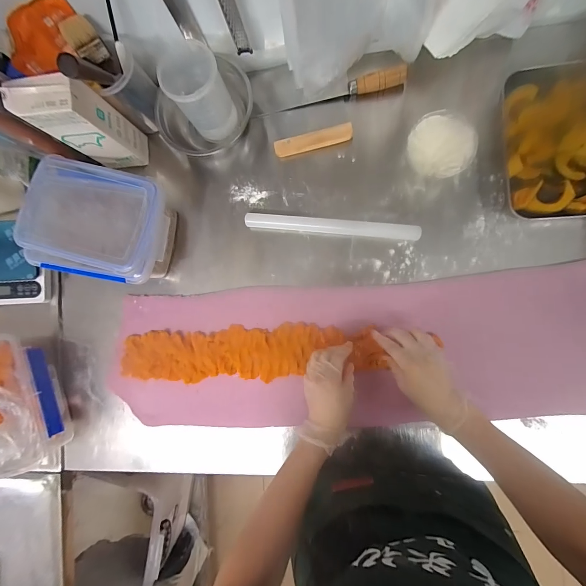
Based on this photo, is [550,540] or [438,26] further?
[438,26]

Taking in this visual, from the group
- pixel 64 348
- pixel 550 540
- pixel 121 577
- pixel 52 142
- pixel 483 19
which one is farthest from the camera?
pixel 121 577

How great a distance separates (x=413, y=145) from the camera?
1.705 feet

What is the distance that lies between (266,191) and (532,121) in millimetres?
468

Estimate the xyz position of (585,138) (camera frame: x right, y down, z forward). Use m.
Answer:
(0.453, -0.240, 0.465)

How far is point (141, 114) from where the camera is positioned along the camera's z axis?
592 mm

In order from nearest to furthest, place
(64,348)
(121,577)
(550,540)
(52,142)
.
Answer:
(550,540)
(52,142)
(64,348)
(121,577)

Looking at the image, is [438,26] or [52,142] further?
[52,142]

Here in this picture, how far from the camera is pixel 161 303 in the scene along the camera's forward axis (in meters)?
0.616

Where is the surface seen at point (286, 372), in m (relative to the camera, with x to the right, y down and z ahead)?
(-0.012, 0.150, 0.563)

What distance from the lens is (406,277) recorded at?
1.807 feet

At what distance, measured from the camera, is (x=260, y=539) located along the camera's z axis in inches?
14.60

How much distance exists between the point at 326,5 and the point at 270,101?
0.295m

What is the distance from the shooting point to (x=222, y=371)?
58.0 centimetres

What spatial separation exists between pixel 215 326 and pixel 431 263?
43.1 cm

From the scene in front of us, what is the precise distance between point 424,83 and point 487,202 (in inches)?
10.91

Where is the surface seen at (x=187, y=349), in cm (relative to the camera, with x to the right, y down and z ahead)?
(-20.8, 11.1, 58.9)

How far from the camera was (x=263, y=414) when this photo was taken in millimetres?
570

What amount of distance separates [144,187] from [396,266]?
46.8cm

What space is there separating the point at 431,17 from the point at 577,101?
27.2 centimetres

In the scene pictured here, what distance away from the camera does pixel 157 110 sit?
0.567m

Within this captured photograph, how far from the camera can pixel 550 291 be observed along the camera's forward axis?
51.8 centimetres

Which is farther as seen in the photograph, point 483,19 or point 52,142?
point 52,142
